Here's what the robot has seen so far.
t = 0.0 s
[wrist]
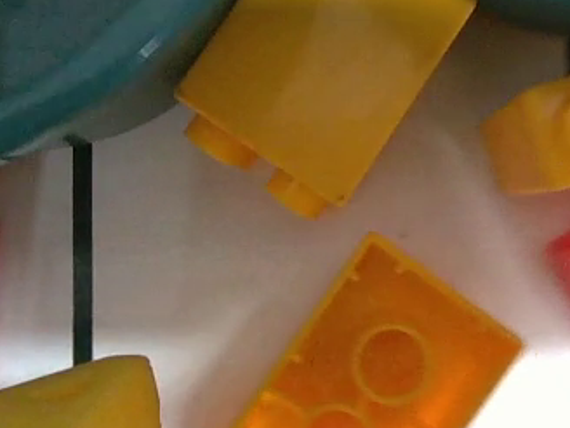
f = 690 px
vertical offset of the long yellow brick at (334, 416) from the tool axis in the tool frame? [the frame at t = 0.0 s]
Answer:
down 2.0 centimeters
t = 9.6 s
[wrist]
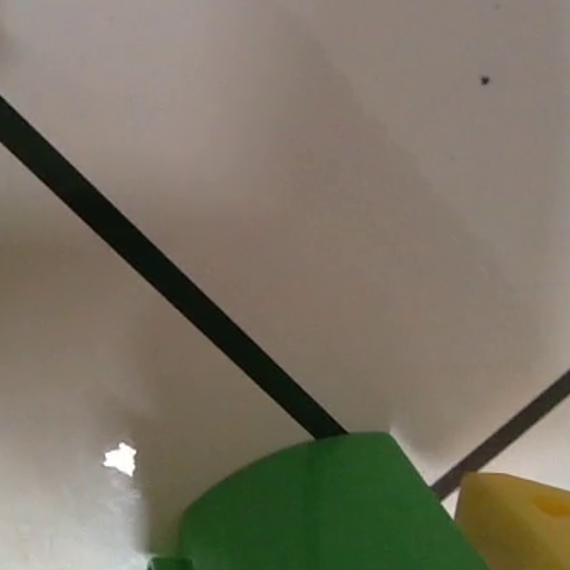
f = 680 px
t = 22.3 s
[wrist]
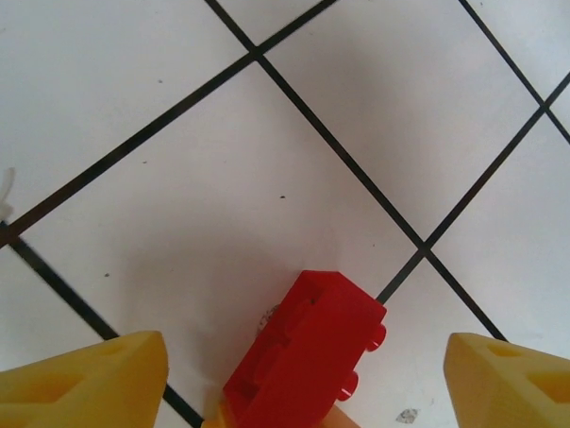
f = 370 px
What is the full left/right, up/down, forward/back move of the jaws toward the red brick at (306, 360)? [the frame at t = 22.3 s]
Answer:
right 0.0 centimeters / down 0.7 centimeters / forward 0.3 centimeters
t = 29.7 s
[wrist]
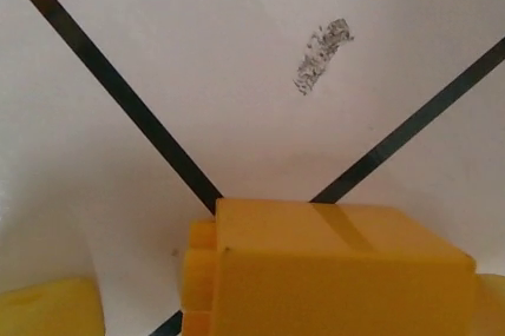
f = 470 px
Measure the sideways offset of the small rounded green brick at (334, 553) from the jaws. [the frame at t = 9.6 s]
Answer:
right 1.4 centimeters
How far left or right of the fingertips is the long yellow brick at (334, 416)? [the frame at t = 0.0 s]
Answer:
left 0.7 centimeters
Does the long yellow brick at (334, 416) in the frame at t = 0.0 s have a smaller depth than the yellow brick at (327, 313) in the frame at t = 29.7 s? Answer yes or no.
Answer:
no
